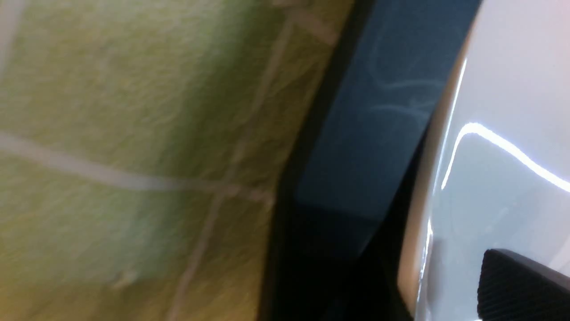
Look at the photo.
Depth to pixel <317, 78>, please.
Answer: Approximately 8.8 cm
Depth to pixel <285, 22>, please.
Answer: Approximately 7.8 cm
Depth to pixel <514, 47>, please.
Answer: Approximately 10.8 cm
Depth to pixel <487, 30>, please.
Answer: Approximately 10.2 cm
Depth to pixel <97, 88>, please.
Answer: Approximately 6.2 cm
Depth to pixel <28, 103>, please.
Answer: Approximately 5.8 cm
